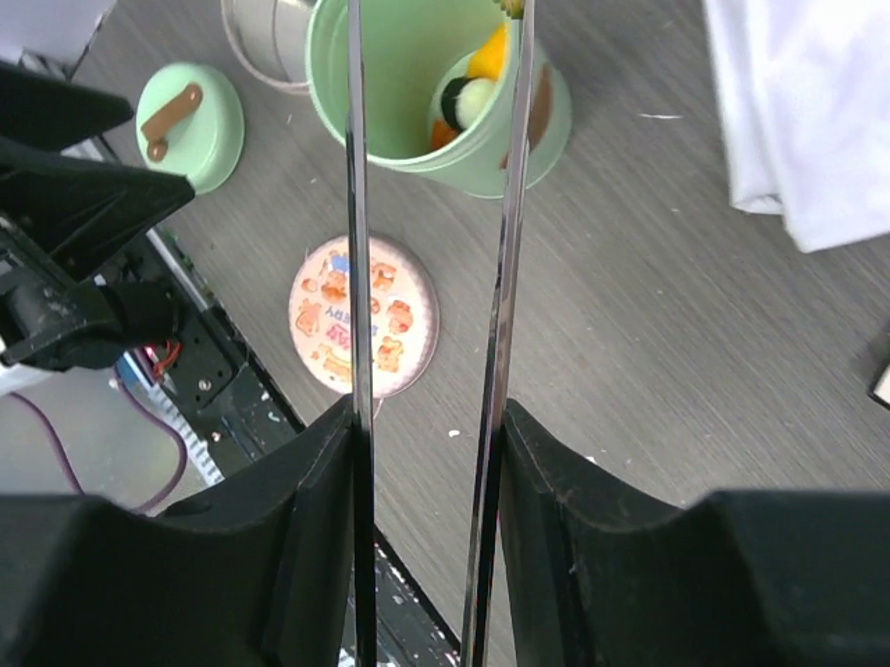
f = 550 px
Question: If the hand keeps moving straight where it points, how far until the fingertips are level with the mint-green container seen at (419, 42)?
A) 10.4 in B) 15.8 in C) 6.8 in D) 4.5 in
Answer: A) 10.4 in

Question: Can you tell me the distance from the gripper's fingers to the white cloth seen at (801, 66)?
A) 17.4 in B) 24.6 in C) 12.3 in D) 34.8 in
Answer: C) 12.3 in

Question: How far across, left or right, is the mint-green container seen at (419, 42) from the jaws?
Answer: Left by 0.4 in

